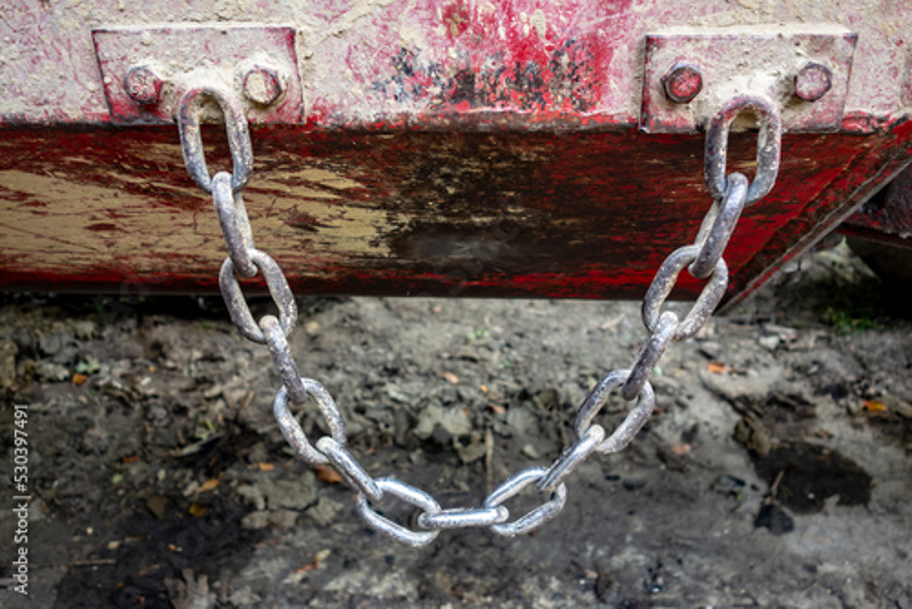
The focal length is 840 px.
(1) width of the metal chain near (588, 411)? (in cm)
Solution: 31.2cm
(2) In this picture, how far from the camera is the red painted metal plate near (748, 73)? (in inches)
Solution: 20.7in
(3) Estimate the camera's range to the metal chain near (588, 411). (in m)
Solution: 0.540m
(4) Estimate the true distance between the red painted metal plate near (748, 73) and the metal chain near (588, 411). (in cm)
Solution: 23.4cm
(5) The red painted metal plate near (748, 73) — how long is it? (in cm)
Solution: 12.9cm
